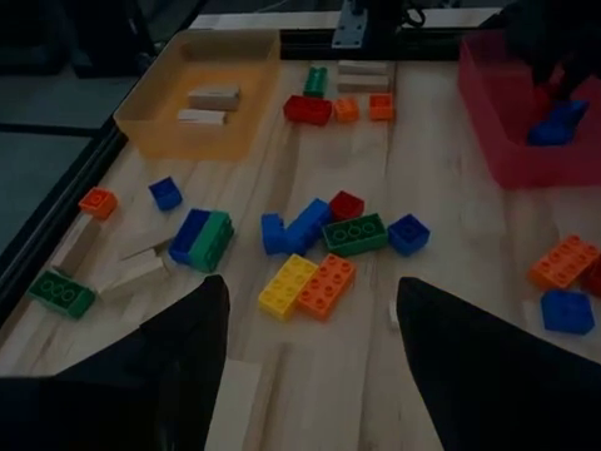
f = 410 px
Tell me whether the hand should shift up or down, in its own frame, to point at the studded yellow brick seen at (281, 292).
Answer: To aim directly at the studded yellow brick seen at (281, 292), the end effector must shift, in its own frame, down.
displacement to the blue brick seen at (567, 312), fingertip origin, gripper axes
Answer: The fingertips need to go 240 mm to the right, 134 mm down and 211 mm forward.
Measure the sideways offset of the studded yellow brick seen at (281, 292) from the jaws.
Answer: For the studded yellow brick seen at (281, 292): 12 mm to the left.
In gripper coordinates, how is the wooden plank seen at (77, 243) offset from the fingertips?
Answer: Measured from the fingertips in the end effector's frame, the wooden plank seen at (77, 243) lies 251 mm to the left, 122 mm down and 340 mm forward.
